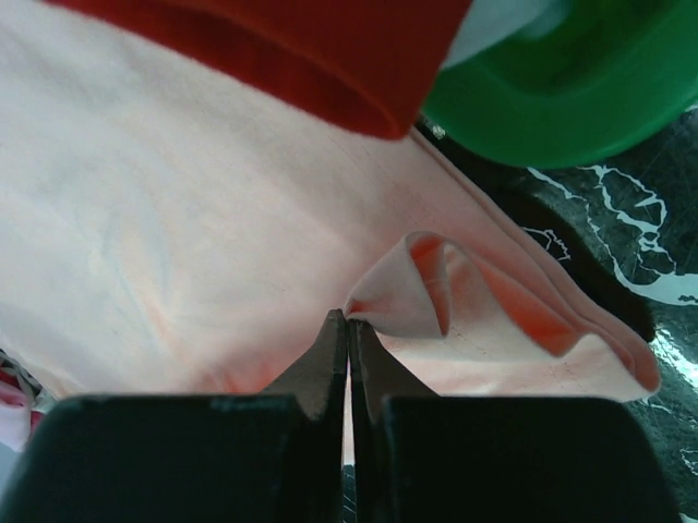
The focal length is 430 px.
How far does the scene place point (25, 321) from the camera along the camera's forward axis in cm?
44.5

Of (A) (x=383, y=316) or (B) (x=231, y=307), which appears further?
(B) (x=231, y=307)

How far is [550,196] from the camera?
12.9 cm

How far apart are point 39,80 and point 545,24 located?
22.1 cm

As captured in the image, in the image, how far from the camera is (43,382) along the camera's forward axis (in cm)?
54.8

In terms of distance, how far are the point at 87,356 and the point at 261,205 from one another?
0.36 meters

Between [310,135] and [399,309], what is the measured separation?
68 mm

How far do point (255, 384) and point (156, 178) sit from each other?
0.16 metres

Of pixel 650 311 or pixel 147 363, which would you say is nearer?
pixel 650 311

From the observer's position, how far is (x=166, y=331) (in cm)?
30.8

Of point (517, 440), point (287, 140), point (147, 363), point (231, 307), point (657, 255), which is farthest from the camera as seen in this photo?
point (147, 363)

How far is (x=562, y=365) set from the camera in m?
0.15

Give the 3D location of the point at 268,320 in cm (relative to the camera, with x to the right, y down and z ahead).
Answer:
(-4.7, 3.1, 24.0)

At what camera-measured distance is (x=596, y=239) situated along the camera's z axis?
0.13 metres

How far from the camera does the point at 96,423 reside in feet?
0.11

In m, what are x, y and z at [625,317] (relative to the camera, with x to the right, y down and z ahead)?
(0.093, 0.018, 0.144)

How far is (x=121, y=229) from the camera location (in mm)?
243
